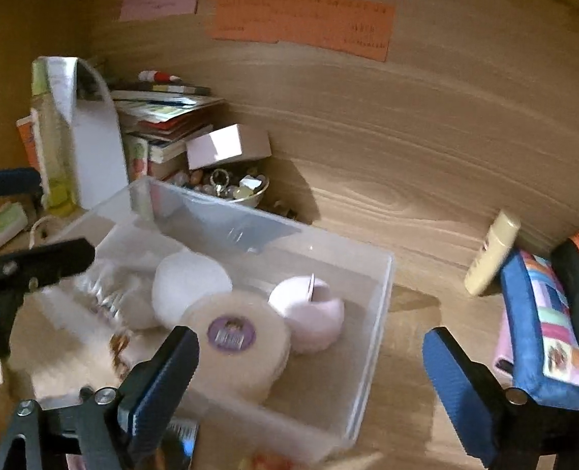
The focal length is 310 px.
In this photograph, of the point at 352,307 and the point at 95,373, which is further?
the point at 352,307

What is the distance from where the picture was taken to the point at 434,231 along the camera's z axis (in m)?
0.350

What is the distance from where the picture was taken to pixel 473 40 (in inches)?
8.92

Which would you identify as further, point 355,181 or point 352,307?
point 355,181

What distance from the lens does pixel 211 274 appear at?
250mm

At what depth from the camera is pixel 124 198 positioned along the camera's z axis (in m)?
0.276

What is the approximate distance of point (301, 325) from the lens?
226 mm

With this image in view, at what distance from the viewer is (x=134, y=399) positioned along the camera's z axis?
0.064 meters

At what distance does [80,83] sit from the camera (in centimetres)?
25.3

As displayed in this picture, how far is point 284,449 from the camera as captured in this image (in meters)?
0.164

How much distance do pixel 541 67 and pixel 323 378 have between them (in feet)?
1.196

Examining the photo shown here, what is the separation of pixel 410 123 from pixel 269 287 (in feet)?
0.739

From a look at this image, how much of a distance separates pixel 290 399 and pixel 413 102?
11.82 inches

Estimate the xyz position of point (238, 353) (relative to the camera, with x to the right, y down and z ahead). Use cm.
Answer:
(-2.9, 6.6, 16.7)

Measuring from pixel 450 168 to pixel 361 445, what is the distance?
28.5 centimetres

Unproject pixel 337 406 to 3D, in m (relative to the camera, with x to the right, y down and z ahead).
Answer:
(0.034, 0.127, 0.206)

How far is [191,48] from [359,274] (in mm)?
344

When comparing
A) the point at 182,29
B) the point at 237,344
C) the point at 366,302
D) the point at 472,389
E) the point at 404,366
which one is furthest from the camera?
the point at 182,29

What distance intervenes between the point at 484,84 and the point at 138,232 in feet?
1.199

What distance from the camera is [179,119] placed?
303 millimetres

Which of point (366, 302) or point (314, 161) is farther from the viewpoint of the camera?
point (314, 161)

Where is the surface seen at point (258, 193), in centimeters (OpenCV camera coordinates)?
(-3.4, -4.5, 34.0)

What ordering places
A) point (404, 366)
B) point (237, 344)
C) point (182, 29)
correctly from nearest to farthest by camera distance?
point (237, 344), point (404, 366), point (182, 29)
